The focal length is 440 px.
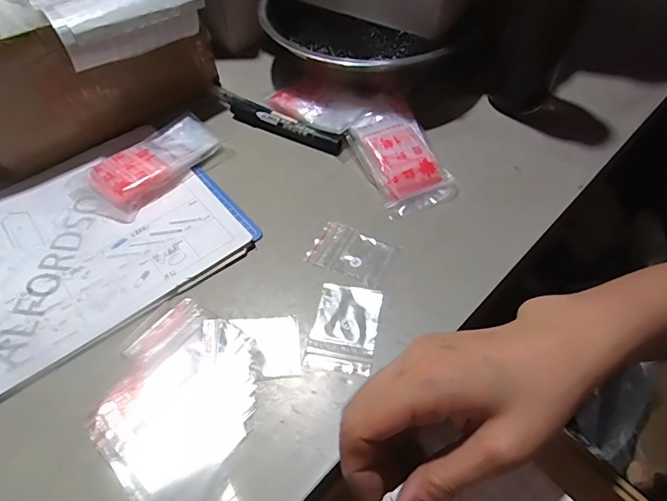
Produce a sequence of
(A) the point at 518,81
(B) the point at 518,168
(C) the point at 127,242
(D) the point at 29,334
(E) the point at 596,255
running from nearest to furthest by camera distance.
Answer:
(D) the point at 29,334 → (C) the point at 127,242 → (B) the point at 518,168 → (A) the point at 518,81 → (E) the point at 596,255

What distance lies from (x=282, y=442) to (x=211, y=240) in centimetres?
18.1

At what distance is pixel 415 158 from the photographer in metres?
0.42

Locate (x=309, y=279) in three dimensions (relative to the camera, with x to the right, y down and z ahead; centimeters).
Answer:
(-1.9, 2.4, 36.5)

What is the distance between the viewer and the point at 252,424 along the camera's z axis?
0.29 metres

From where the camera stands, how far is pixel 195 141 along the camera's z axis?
449 millimetres

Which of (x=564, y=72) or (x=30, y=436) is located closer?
(x=30, y=436)

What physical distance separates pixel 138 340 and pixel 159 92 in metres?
0.30

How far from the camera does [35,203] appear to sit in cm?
42.5

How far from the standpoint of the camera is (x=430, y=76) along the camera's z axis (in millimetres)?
541

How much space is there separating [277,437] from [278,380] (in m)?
0.04

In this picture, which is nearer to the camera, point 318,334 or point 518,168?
point 318,334

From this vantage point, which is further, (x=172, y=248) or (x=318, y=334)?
(x=172, y=248)

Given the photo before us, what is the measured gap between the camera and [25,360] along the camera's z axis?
1.065ft

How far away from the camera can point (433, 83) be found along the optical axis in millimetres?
547

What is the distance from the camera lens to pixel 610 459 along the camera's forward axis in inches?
25.67

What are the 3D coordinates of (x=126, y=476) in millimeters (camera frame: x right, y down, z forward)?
(-126, 137, 273)

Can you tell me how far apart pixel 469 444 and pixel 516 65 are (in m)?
0.42

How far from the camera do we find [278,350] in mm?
327

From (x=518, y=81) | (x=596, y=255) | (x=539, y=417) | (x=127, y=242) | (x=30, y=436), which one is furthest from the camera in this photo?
(x=596, y=255)

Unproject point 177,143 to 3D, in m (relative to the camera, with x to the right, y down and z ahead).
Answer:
(-0.155, -0.107, 0.445)

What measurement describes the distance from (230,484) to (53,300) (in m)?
0.21

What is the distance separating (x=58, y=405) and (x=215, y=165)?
0.25 meters
